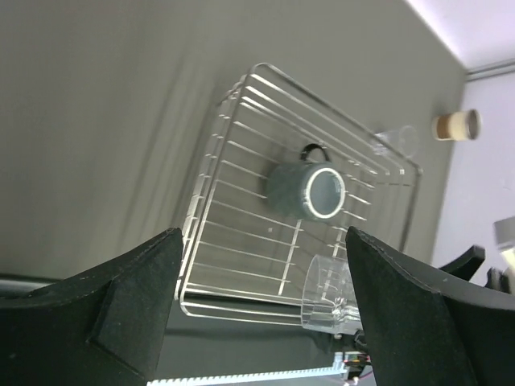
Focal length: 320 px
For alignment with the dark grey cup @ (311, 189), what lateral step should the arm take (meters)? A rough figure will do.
0.06 m to the right
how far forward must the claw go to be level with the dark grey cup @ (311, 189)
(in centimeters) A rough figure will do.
approx. 20 cm
